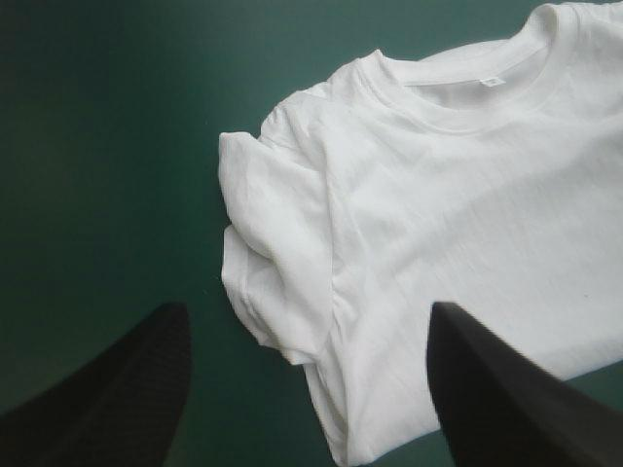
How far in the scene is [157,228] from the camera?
1.246 feet

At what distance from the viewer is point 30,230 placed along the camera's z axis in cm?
37.7

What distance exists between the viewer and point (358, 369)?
13.59 inches

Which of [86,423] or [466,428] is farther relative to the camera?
[466,428]

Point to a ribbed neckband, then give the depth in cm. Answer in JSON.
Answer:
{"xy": [427, 92], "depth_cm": 40.9}

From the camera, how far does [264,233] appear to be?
0.35 meters

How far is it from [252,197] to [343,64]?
0.15 metres

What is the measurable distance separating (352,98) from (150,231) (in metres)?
0.20

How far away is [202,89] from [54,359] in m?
0.24

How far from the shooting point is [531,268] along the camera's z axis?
0.38 meters

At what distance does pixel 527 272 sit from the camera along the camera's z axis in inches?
14.79

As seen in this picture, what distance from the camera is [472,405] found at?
0.09 m

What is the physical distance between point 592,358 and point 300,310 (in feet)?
0.73

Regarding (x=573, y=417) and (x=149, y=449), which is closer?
(x=573, y=417)

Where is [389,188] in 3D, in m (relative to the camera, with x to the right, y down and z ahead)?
(0.067, -0.017, 0.389)

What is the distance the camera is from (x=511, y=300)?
37.0 centimetres

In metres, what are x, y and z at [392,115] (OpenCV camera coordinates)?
(0.070, -0.078, 0.397)

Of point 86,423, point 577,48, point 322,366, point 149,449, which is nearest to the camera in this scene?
point 86,423
